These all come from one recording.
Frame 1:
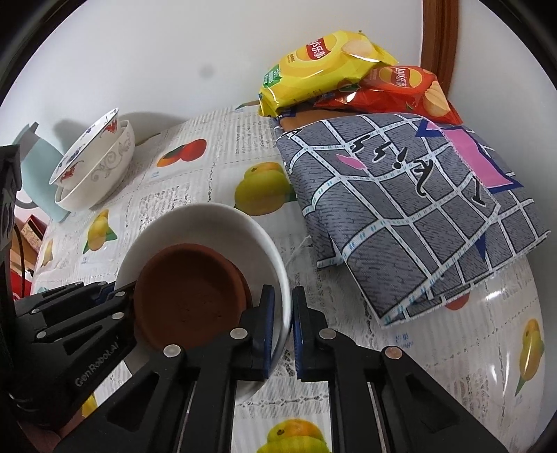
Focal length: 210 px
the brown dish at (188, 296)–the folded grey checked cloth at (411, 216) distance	160 millimetres
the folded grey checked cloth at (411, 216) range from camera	135 millimetres
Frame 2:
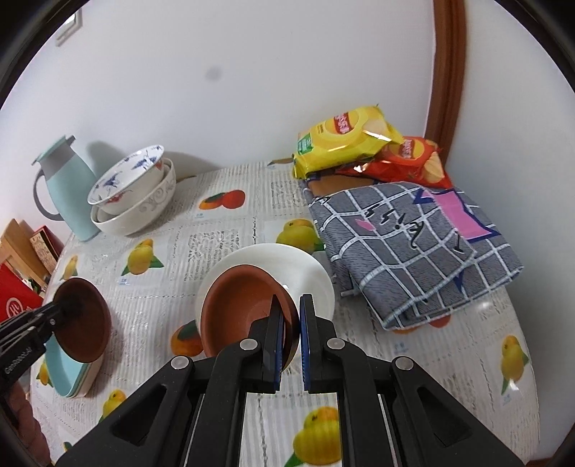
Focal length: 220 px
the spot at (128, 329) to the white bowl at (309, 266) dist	251 millimetres
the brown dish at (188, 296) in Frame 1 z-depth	120 millimetres
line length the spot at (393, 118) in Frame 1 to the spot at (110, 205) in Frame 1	380 millimetres
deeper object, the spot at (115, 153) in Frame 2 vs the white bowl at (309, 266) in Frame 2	The spot at (115, 153) in Frame 2
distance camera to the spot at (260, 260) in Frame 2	221 millimetres
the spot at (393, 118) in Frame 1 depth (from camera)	168 millimetres
